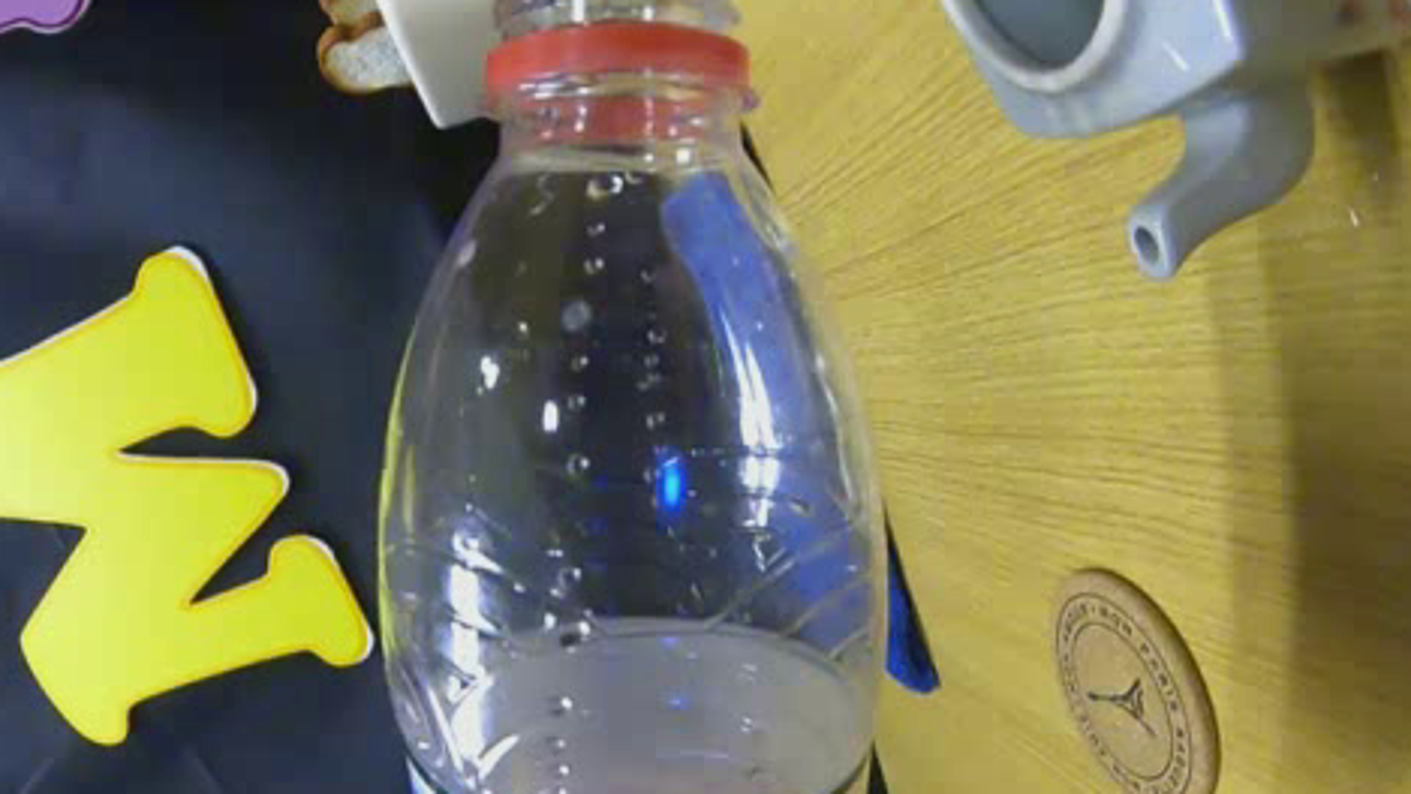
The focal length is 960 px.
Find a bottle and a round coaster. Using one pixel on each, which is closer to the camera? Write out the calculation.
Bottle: at (621, 506), depth ≈ 9.6 cm
Round coaster: at (1129, 687), depth ≈ 29.7 cm
Comparison: 9.6 < 29.7
Closer to the camera: bottle
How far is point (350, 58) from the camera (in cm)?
44.6
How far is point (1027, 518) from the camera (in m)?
0.337
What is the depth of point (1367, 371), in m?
0.148
